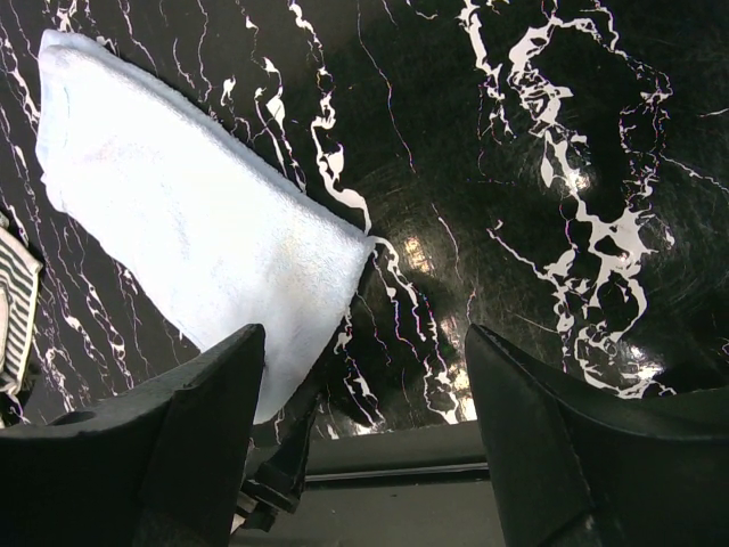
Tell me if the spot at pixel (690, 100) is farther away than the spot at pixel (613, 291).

no

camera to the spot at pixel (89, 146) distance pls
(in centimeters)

roughly 39.5 centimeters

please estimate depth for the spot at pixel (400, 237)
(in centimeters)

roughly 30.0 centimeters

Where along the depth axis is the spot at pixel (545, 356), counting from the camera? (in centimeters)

roughly 27.4 centimeters

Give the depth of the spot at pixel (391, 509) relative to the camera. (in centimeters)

roughly 35.0 centimeters

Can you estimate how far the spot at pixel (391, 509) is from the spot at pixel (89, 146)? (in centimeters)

roughly 40.6 centimeters

